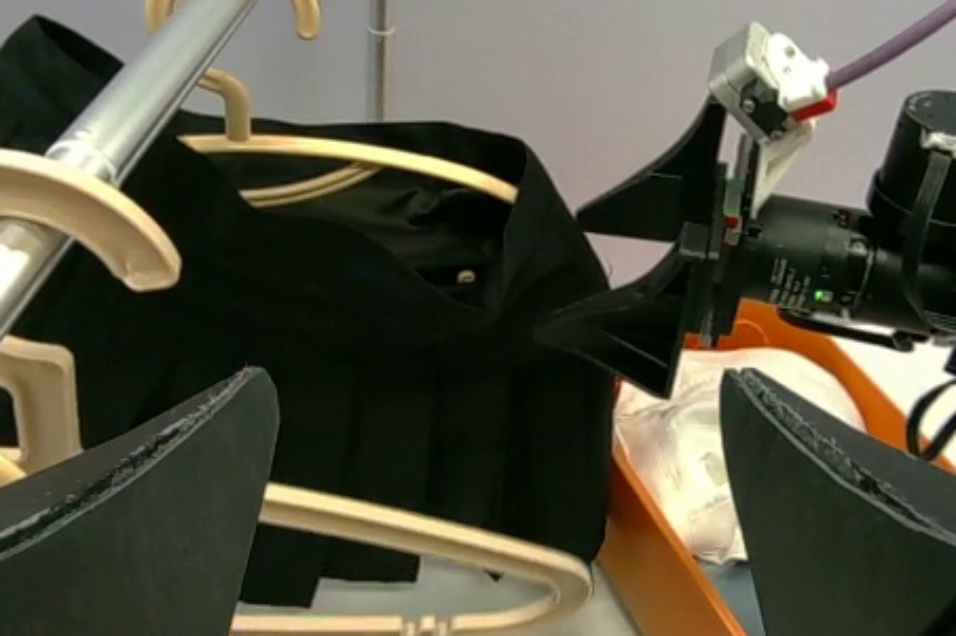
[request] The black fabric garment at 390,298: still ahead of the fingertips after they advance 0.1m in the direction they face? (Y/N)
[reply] Y
